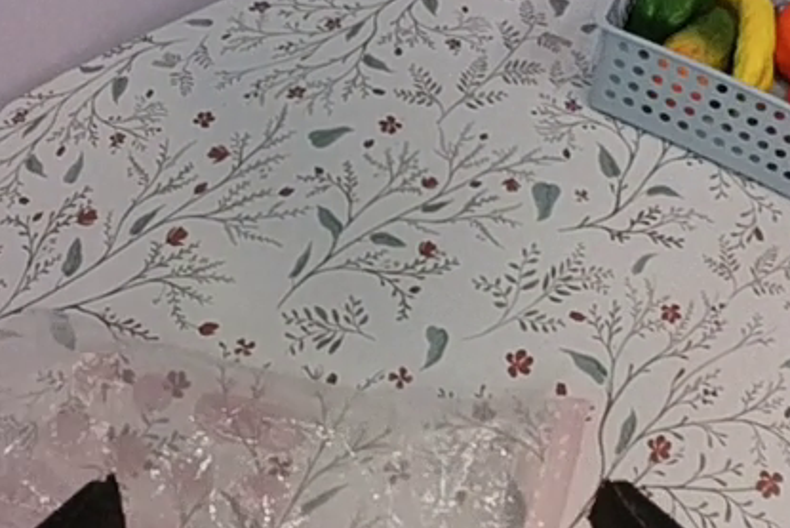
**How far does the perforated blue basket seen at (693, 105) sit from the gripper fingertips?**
Roughly 40.5cm.

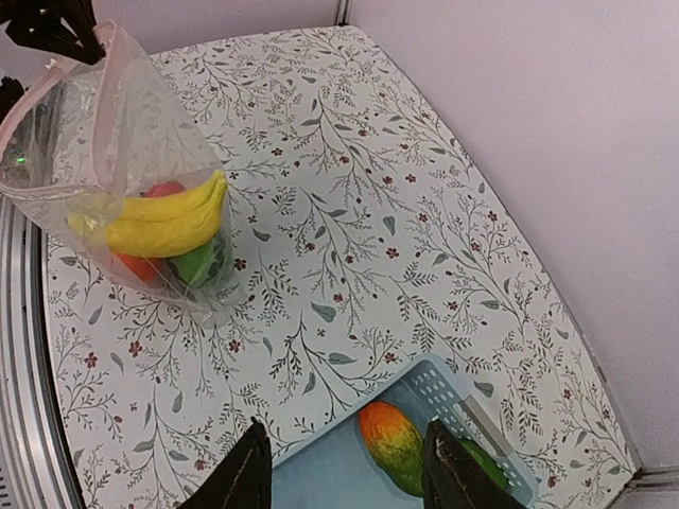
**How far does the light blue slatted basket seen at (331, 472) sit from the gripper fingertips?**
Roughly 30.7cm.

